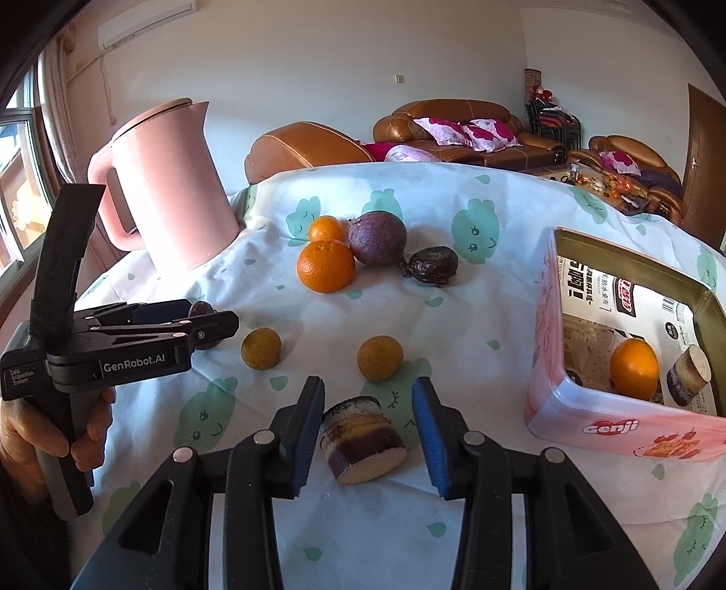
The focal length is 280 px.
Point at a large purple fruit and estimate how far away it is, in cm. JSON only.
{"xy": [376, 236], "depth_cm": 20.6}
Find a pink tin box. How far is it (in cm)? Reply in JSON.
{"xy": [566, 412], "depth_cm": 9.4}
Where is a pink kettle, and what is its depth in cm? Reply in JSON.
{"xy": [180, 208], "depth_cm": 26.0}
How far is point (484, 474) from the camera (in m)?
0.06
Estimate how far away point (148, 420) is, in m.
0.14
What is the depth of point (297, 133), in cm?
104.5
